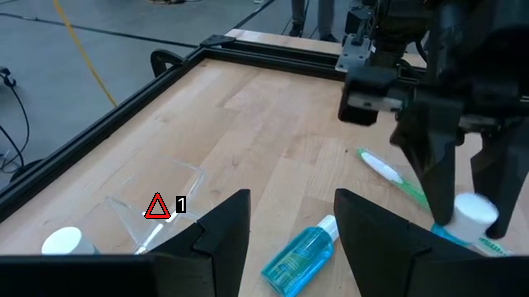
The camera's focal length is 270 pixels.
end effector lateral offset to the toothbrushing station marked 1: left 0.13 m
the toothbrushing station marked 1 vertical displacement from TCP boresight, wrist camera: down 0.11 m
